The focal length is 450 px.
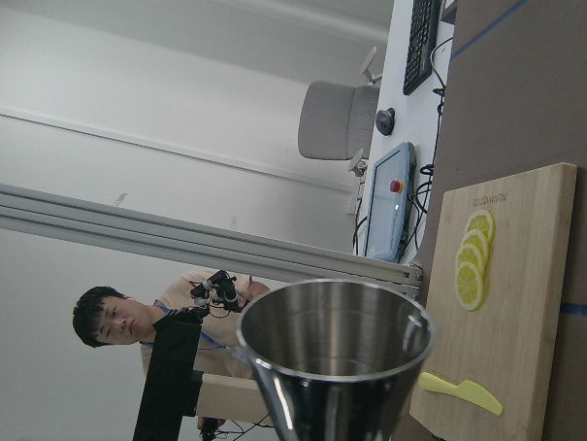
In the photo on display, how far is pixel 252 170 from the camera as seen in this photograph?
8.863ft

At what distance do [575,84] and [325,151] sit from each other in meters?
1.819

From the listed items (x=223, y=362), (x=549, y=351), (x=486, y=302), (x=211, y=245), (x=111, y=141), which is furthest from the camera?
(x=111, y=141)

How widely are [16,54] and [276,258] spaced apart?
2.651m

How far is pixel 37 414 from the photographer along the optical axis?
2359mm

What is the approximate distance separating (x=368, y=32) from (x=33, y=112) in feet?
6.339

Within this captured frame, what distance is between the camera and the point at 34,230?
626 millimetres

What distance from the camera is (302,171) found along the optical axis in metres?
2.750

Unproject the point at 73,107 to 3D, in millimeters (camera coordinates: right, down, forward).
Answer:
(-1259, -647, 2594)

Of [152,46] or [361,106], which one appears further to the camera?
[152,46]

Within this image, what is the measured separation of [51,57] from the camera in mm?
2610

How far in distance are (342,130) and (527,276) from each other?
6.327ft

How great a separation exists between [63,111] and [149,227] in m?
2.312

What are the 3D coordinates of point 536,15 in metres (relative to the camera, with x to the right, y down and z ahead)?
(0.306, -0.259, 0.569)

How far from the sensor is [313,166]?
2.767m

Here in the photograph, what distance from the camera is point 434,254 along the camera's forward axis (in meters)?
0.687

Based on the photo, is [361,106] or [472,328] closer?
[472,328]

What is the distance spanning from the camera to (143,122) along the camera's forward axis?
103.82 inches

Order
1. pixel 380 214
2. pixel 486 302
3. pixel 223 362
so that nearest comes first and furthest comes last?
pixel 486 302, pixel 380 214, pixel 223 362

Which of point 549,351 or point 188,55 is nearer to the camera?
point 549,351

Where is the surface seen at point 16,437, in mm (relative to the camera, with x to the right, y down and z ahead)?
(-1448, 1133, 2334)

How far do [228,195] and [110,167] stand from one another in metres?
0.683

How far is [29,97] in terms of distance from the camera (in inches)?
101.08
